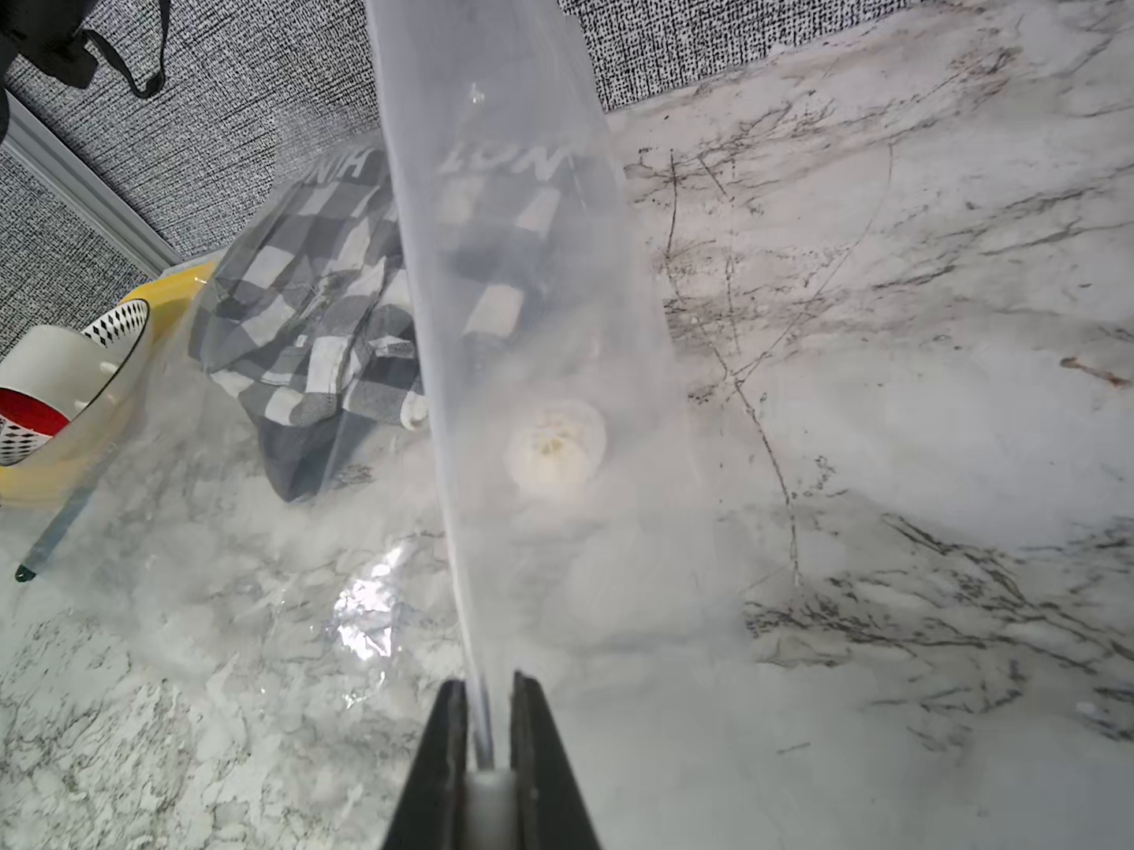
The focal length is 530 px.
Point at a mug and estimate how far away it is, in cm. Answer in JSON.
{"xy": [50, 375], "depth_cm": 50.4}
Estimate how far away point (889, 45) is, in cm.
32.5
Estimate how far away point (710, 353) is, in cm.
26.7
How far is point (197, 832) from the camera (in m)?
0.256
